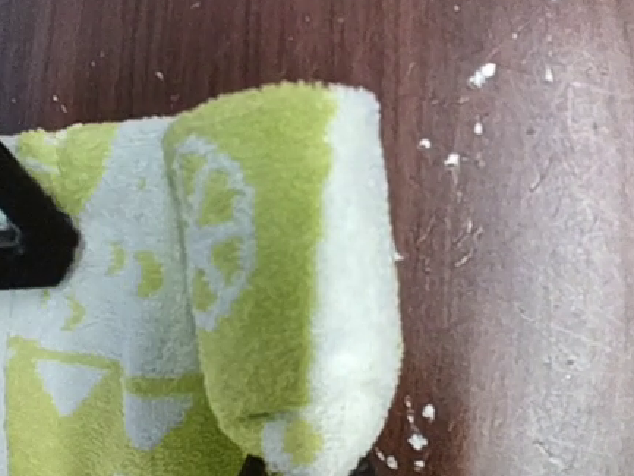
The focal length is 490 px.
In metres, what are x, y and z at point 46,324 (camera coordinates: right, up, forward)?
(-0.071, -0.024, 0.115)

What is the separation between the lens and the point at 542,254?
0.347 feet

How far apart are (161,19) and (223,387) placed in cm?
10.1

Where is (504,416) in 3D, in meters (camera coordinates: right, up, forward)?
(0.045, -0.043, 0.107)

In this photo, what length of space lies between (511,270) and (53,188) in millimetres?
113

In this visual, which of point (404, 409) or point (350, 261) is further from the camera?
point (404, 409)

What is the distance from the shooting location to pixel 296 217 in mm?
82

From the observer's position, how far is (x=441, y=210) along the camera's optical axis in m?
0.111

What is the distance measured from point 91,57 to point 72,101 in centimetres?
1.4

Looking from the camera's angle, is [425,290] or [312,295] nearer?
[312,295]

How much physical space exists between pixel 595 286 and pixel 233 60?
106 mm

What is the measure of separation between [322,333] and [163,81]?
0.278 feet

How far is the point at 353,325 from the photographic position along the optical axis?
0.081 meters

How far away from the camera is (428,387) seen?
0.111m

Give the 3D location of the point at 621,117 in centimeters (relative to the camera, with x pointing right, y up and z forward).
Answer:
(7.4, 2.8, 10.2)

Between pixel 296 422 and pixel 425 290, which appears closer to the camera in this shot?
pixel 296 422

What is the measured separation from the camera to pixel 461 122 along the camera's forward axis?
0.359 ft

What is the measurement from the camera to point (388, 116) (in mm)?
113

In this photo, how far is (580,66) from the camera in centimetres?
10.4

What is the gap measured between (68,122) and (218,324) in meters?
0.087

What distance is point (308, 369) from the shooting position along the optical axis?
0.259ft
